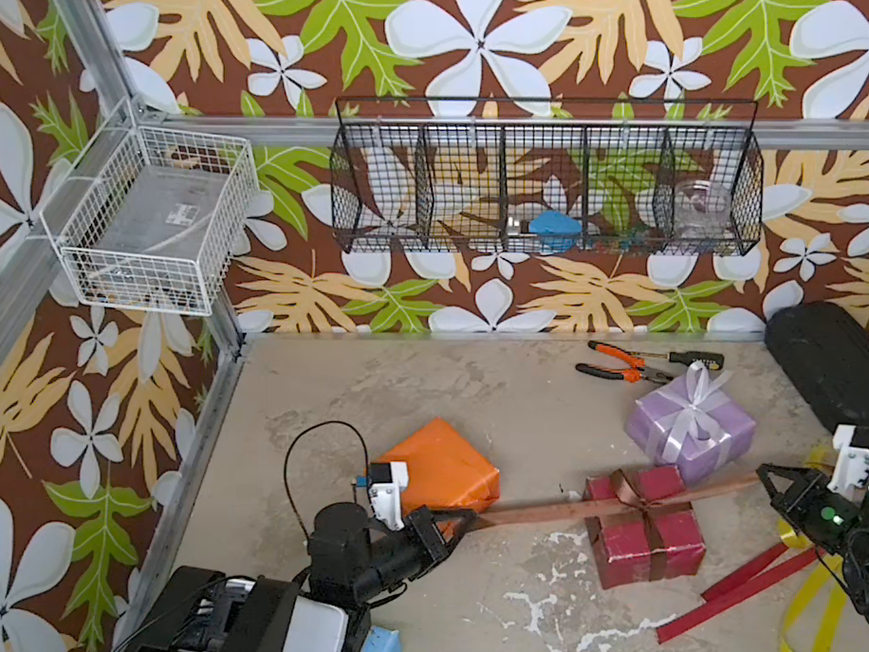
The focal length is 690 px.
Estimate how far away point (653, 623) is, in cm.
91.2
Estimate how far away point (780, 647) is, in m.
0.883
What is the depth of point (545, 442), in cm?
109.6
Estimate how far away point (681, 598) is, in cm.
93.5
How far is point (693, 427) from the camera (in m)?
1.005
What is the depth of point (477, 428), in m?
1.118
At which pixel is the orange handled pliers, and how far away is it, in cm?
(638, 371), 116.1 cm
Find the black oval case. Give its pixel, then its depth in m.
(857, 385), 1.089 m
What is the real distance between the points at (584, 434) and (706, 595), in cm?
30.6
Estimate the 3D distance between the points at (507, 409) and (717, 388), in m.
0.335
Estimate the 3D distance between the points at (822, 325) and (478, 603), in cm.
74.0
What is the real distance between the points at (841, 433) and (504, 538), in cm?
46.5
